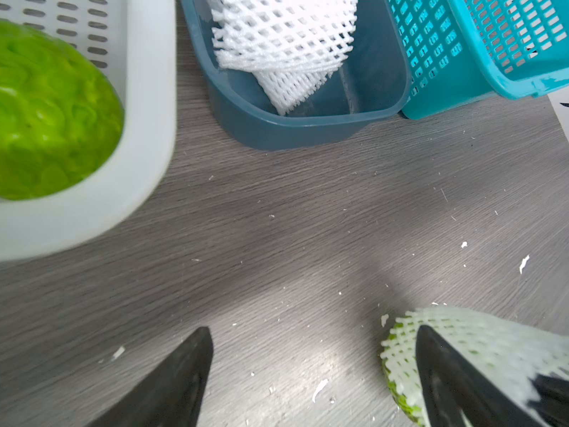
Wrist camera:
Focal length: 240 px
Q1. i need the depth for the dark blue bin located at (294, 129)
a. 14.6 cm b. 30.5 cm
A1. a

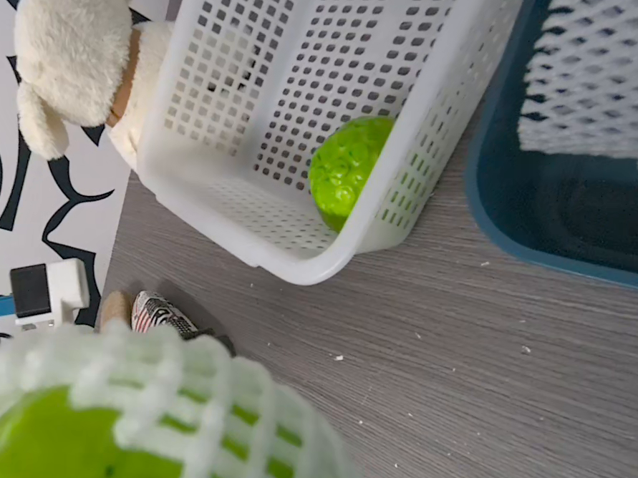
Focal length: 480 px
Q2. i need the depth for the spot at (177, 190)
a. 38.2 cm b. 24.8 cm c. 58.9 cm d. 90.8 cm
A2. a

